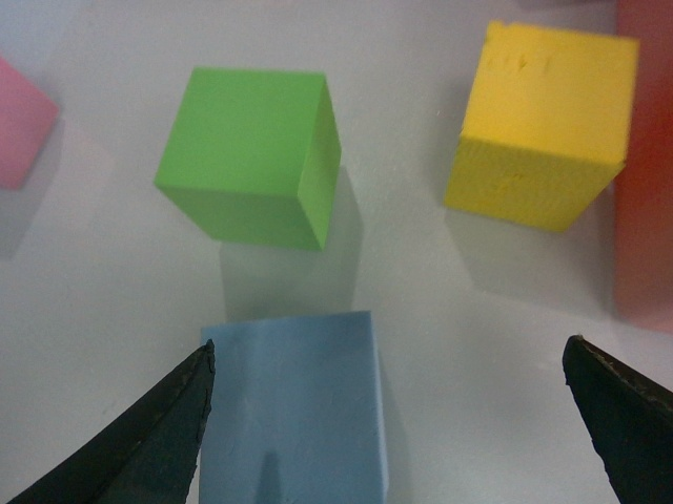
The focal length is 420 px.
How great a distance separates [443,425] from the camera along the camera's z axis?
0.607ft

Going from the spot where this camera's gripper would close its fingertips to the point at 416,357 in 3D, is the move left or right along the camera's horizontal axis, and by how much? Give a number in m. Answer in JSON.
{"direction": "right", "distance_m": 0.029}

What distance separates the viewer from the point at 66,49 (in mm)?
295

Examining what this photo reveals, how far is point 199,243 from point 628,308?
0.209 meters

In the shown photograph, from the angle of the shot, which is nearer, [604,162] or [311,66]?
[604,162]

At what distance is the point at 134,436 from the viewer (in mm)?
70

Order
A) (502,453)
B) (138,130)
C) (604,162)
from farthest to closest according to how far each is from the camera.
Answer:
(138,130), (502,453), (604,162)

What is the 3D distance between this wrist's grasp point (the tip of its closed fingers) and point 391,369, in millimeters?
102

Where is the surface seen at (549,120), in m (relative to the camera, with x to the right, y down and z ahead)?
(0.081, -0.052, 0.158)

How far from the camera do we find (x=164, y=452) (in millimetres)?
77

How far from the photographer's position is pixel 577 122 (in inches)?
6.15

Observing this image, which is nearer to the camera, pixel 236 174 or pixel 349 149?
pixel 236 174

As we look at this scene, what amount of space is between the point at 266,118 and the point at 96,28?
0.220 meters

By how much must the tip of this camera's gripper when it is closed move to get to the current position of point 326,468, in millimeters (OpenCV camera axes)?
(-11, 41, 25)

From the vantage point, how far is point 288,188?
0.526ft

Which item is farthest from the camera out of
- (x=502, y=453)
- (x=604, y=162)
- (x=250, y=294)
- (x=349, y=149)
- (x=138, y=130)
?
(x=138, y=130)

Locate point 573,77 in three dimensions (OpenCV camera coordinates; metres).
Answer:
(0.093, -0.071, 0.163)

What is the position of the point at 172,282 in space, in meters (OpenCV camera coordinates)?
(-0.088, 0.014, 0.223)

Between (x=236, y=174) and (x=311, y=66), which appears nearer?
(x=236, y=174)

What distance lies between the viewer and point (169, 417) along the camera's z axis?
0.078 m

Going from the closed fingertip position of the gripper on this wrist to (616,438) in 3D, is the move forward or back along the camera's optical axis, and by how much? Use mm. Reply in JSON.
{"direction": "back", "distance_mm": 18}

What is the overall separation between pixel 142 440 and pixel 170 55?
0.281 metres

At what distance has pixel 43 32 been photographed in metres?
0.304

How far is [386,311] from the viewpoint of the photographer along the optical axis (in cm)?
20.6

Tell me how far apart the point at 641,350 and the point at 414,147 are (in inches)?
5.83

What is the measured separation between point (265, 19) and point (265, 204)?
0.182 metres

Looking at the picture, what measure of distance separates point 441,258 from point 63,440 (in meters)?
0.206
